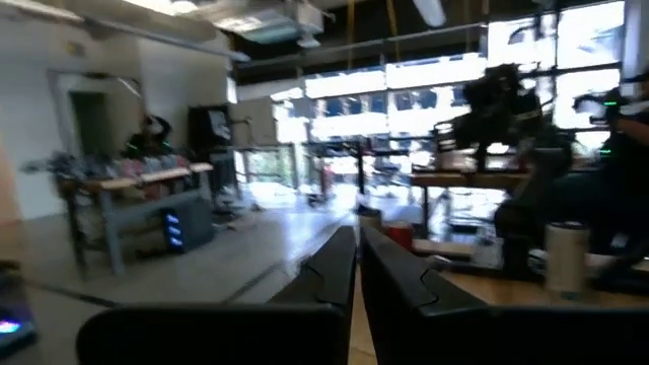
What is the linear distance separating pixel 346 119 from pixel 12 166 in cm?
436.4

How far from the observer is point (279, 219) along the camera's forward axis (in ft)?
14.38

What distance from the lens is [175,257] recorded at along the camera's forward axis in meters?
3.30

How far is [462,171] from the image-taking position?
2.00 meters

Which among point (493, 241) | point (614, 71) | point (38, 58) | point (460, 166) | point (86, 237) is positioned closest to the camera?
point (493, 241)

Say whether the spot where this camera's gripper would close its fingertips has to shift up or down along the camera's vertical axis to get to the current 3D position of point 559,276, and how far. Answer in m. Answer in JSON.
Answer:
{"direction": "down", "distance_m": 0.131}

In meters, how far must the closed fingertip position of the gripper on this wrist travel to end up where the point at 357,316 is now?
0.53

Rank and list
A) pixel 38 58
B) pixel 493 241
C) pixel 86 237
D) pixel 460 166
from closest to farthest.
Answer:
1. pixel 493 241
2. pixel 460 166
3. pixel 86 237
4. pixel 38 58

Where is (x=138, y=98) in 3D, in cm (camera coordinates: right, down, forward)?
(-274.1, -125.7, 471.5)

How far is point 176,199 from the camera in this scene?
344.3 centimetres

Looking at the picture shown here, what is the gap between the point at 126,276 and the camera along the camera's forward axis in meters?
2.90

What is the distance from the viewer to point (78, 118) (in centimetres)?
427.9

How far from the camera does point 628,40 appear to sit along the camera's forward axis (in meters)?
3.50

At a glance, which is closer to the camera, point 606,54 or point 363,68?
point 606,54

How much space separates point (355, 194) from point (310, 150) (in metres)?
0.99

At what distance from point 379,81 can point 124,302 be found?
408.6cm

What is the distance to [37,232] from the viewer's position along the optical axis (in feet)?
14.15

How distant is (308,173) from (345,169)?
61.3 centimetres

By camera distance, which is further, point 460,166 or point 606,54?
point 606,54

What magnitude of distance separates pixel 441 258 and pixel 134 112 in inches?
202.52

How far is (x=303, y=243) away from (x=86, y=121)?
3.44m

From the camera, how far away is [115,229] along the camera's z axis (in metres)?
3.02

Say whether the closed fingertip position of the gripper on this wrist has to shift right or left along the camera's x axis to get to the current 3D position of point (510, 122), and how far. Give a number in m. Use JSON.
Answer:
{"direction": "right", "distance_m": 0.279}

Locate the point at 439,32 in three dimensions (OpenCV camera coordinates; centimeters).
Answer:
(151.7, -207.2, 442.7)

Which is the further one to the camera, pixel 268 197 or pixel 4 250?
pixel 268 197

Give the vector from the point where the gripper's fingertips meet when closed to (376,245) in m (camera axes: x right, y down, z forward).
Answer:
(0.003, -0.003, -0.022)

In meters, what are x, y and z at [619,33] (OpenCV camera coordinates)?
(3.182, -1.657, 3.554)
